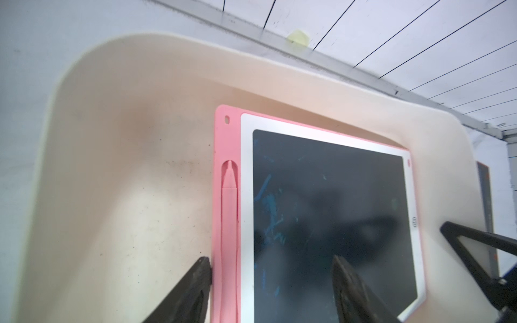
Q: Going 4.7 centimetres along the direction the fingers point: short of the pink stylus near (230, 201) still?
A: No.
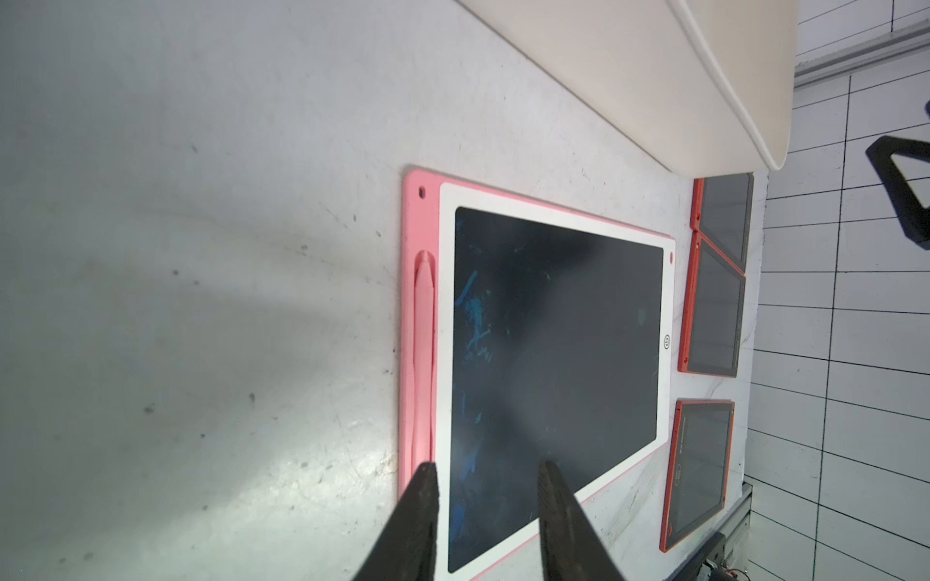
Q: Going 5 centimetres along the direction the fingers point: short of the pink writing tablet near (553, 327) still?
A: Yes.
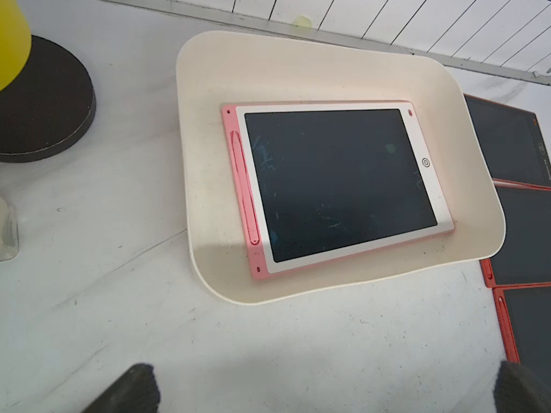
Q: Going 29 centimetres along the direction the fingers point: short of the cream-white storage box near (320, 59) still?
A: Yes.
